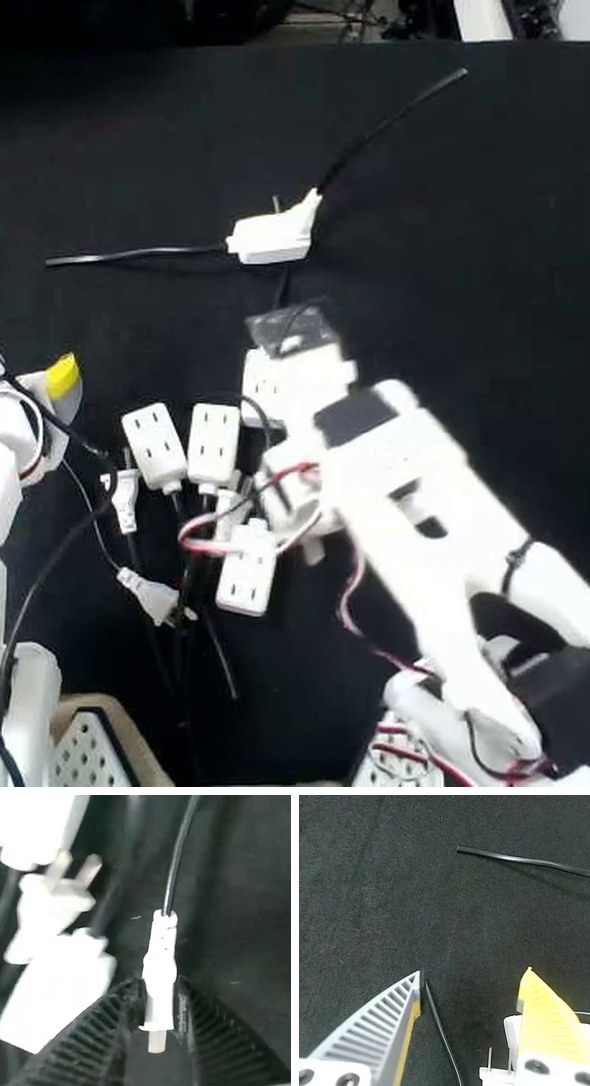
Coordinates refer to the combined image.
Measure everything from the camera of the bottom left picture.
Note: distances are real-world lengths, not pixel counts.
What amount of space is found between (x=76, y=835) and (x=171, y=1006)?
70 mm

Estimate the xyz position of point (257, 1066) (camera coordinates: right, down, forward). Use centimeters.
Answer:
(2.8, 3.2, 8.6)

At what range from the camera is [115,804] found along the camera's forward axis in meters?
0.123

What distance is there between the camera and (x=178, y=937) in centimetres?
14.1

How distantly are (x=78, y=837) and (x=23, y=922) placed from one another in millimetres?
38

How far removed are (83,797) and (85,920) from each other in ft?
0.158

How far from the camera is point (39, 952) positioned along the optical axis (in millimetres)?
142

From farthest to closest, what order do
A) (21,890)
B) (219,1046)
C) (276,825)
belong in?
(21,890) > (276,825) > (219,1046)

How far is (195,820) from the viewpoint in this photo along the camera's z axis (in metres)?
0.121

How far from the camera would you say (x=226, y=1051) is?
93mm

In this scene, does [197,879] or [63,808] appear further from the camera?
[197,879]

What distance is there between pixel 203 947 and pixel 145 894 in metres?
0.032

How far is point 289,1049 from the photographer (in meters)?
0.157

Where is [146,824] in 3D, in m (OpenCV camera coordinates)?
(0.000, -0.041, 0.124)

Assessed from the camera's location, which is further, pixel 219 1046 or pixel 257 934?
pixel 257 934

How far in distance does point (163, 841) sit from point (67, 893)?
3.9cm

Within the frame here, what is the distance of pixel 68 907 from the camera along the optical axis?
0.131 meters

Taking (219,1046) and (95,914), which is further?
(95,914)

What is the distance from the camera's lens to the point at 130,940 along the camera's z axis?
0.144 m

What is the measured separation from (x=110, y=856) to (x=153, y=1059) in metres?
0.098

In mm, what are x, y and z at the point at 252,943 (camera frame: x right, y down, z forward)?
(43, 1, 138)

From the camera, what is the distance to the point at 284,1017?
150 millimetres

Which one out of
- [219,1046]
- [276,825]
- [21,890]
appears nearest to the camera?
[219,1046]
